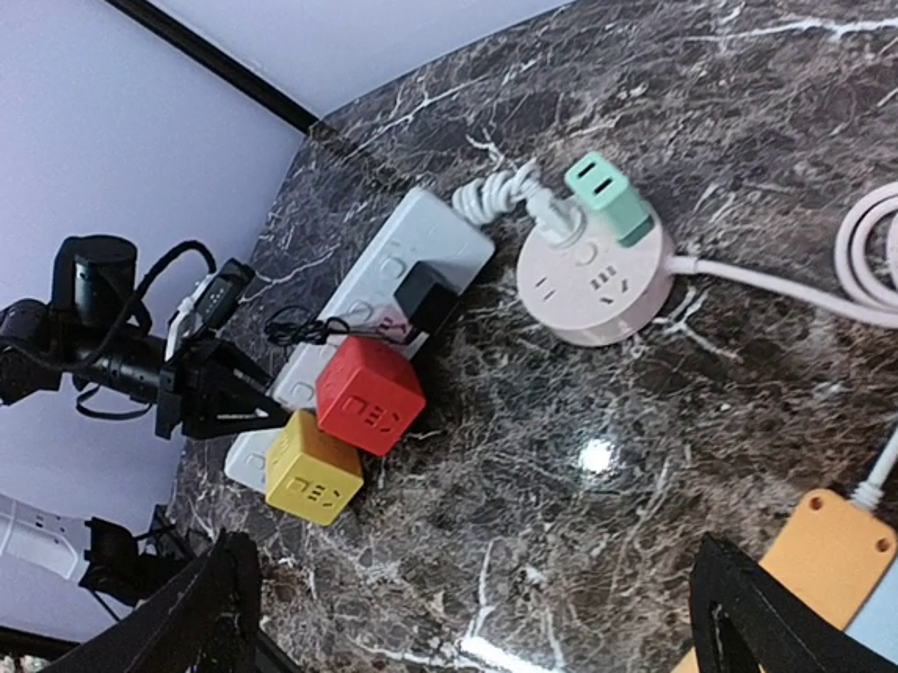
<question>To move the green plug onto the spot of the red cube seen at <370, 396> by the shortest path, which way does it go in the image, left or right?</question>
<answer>left</answer>
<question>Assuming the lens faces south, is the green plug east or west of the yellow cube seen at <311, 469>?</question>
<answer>west</answer>
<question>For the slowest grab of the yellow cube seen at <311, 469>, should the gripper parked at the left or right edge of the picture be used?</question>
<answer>right</answer>
